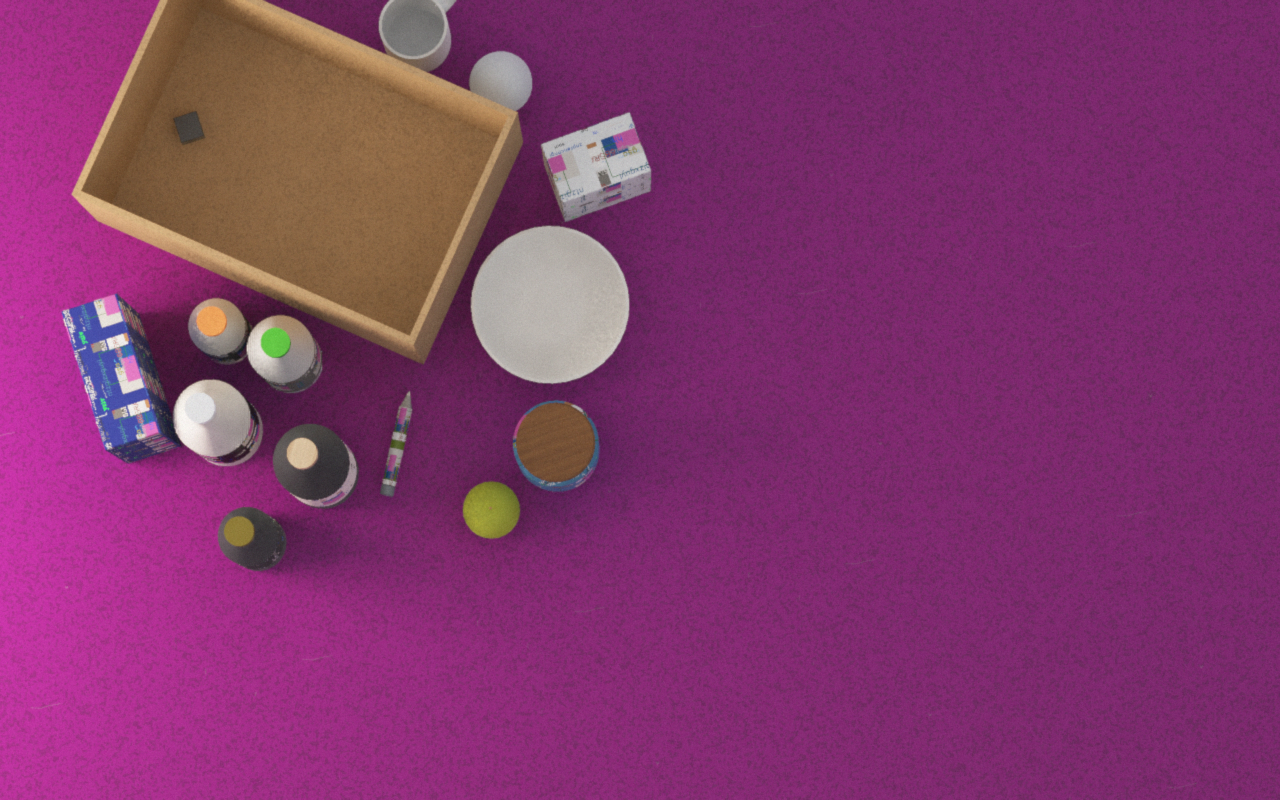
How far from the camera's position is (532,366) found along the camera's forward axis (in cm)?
473.8

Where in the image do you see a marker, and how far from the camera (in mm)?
(396, 447), 4743 mm

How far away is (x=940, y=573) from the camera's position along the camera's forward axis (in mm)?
4747

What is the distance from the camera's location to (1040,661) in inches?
186.61

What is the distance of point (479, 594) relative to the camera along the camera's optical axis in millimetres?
4745

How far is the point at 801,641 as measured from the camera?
4.741 metres

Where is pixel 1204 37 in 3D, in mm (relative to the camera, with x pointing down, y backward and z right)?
(-387, -4794, 603)

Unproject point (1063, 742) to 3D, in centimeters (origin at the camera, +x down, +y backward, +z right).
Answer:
(36.1, -473.3, 44.6)

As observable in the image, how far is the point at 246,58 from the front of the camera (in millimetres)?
4789

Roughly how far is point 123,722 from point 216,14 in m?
0.759

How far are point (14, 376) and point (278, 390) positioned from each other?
0.921ft

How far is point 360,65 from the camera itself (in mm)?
4685

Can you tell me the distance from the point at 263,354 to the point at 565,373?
1.109 ft

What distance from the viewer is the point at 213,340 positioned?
461.7 cm

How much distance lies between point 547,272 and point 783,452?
315 mm
